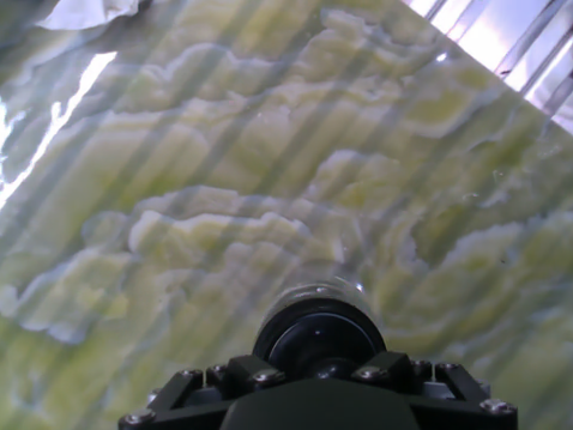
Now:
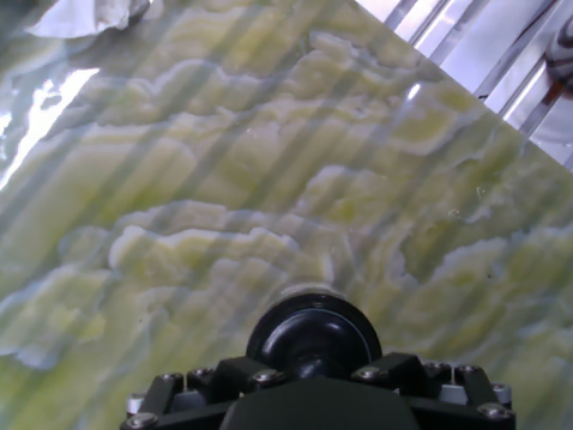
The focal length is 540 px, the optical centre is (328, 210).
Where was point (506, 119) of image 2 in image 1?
[528, 97]
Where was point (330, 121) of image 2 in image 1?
[341, 104]
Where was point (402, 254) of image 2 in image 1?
[413, 239]
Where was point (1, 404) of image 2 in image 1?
[38, 374]
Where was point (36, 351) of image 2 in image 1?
[66, 327]
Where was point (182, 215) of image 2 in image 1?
[196, 200]
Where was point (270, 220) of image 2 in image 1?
[281, 206]
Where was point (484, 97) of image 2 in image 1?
[506, 73]
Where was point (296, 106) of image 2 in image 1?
[307, 88]
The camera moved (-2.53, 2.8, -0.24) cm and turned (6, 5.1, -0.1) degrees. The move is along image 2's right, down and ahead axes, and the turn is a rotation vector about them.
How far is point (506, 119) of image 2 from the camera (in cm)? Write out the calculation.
Match in image 1: (528, 97)
Lens distortion: small
With the camera's turn undone = (528, 97) rotated by (-6, -5.1, 0.1) degrees = (472, 158)
Parallax in y = 158 − 119 = 39 px
Pixels from centre = 158 − 210 = -52 px
Depth = (focal length × move down − pixels from centre × move ahead) ÷ parallax = (540 × 2.8 − (-52) × (-0.24)) ÷ 39 = (1512 − 12.48) ÷ 39 = 1499.52 ÷ 39 = 38.4 cm
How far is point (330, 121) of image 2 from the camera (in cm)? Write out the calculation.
Match in image 1: (341, 104)
Lens distortion: small
With the camera's turn undone = (341, 104) rotated by (-6, -5.1, 0.1) degrees = (293, 162)
Parallax in y = 162 − 121 = 41 px
Pixels from centre = 162 − 210 = -48 px
Depth = (focal length × move down − pixels from centre × move ahead) ÷ parallax = (540 × 2.8 − (-48) × (-0.24)) ÷ 41 = (1512 − 11.52) ÷ 41 = 1500.48 ÷ 41 = 36.6 cm
